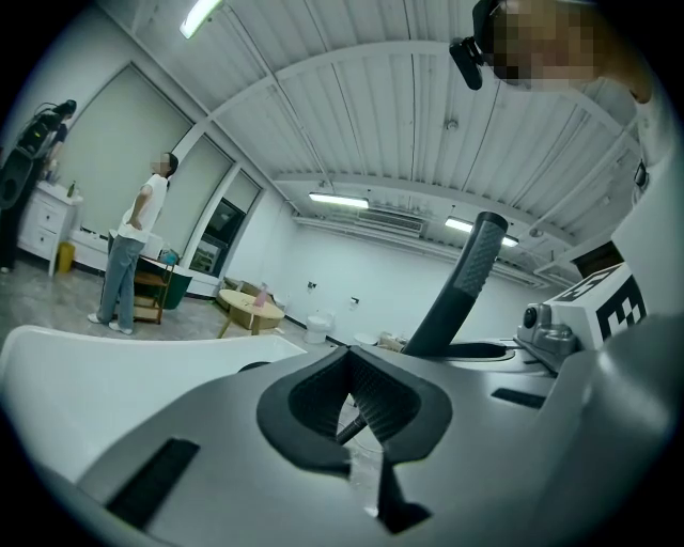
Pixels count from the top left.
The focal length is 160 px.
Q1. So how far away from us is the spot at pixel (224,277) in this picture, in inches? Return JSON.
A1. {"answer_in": 103.0}

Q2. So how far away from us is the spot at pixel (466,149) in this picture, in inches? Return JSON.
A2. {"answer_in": 48.3}

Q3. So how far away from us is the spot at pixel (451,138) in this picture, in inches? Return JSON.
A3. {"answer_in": 47.4}

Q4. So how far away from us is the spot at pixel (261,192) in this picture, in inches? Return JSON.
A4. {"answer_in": 120.3}

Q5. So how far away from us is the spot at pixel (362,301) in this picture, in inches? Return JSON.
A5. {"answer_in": 133.4}

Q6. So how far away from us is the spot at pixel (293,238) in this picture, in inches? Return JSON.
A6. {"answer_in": 168.0}

